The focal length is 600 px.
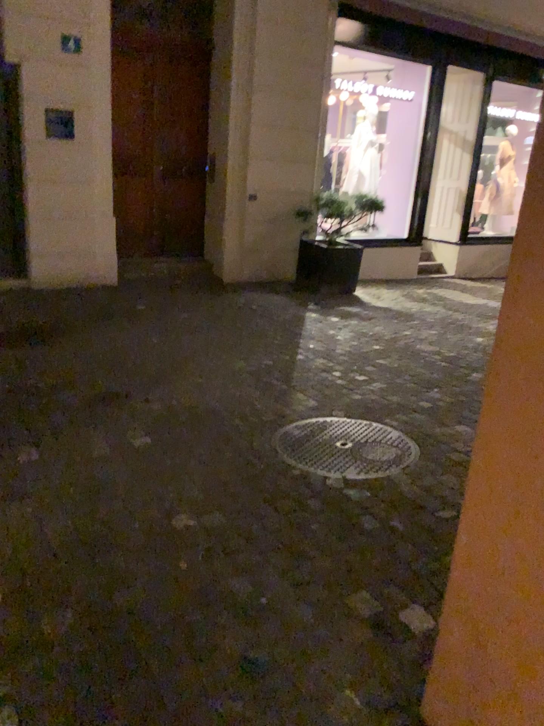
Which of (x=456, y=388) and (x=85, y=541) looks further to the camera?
(x=456, y=388)

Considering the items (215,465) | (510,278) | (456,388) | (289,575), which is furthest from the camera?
(456,388)

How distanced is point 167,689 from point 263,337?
3.57m

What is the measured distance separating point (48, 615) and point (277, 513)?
0.89 m

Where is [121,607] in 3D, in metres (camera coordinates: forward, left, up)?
(1.75, 0.44, -0.74)

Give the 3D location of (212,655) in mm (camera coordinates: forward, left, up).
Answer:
(1580, 154, -793)

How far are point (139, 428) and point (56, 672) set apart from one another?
62.6 inches

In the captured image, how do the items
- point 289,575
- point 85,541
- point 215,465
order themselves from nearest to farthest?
point 289,575 → point 85,541 → point 215,465

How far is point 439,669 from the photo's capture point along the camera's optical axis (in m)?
1.38

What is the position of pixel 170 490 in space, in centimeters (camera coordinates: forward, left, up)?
(242, 41, -55)

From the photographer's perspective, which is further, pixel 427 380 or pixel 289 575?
pixel 427 380

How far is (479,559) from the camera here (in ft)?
4.00

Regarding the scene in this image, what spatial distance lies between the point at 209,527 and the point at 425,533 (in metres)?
0.78

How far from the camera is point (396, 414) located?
3326 millimetres

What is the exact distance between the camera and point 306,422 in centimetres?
317

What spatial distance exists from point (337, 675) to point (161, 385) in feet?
7.83

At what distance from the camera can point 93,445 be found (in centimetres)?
282

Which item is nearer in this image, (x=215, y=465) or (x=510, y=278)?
(x=510, y=278)

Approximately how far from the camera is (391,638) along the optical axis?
167cm

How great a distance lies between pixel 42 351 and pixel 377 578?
3.26m

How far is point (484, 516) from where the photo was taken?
3.94ft

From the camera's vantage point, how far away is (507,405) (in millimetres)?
1115

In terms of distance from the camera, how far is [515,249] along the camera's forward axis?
41.9 inches
